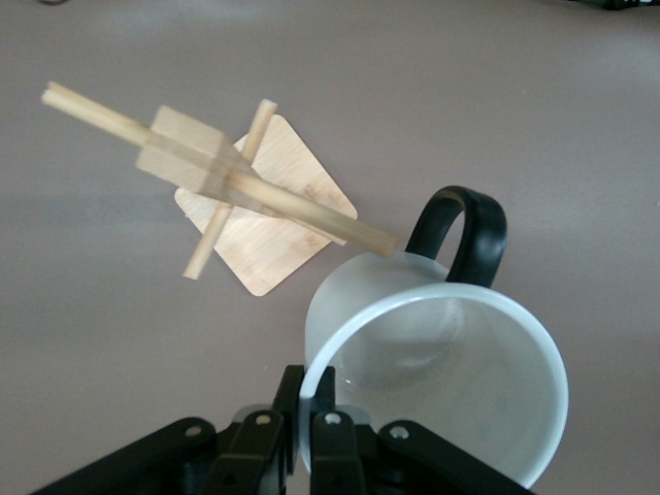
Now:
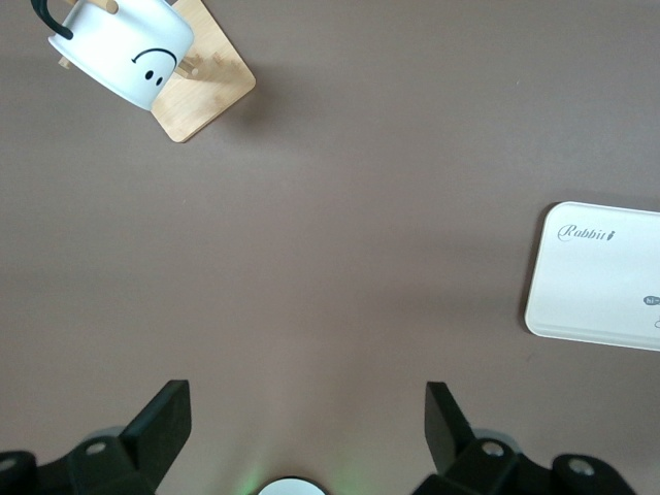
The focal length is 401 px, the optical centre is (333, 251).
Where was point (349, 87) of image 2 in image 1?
hidden
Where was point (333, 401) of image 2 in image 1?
out of view
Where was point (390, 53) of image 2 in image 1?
[515, 175]
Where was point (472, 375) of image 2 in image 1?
out of view
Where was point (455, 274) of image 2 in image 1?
[605, 427]
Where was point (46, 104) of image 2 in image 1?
[79, 257]
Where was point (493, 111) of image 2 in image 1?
[634, 235]
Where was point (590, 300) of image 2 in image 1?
out of view
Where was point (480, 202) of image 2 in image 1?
[626, 339]
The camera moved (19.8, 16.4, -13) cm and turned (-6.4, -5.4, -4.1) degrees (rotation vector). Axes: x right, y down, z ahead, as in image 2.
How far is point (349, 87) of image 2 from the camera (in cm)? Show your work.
Match in image 1: hidden, so can't triangulate
Depth ≈ 60.4 cm
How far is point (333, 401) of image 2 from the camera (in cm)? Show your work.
Match in image 1: out of view, so can't triangulate
Depth ≈ 68.8 cm
